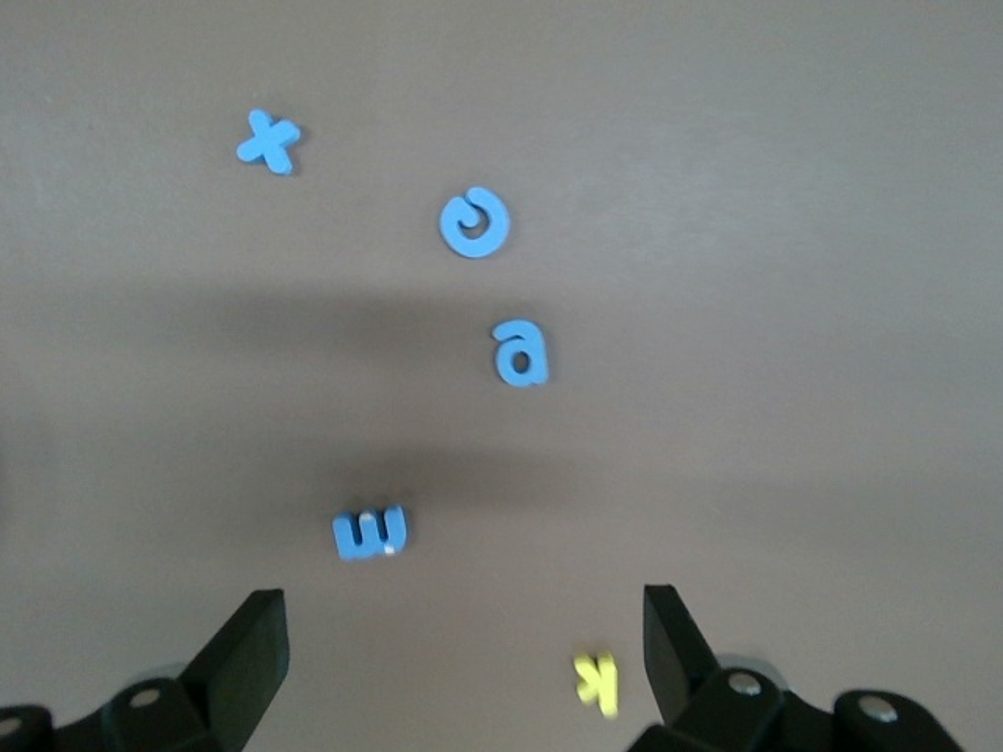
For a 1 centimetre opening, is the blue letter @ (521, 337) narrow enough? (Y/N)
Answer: N
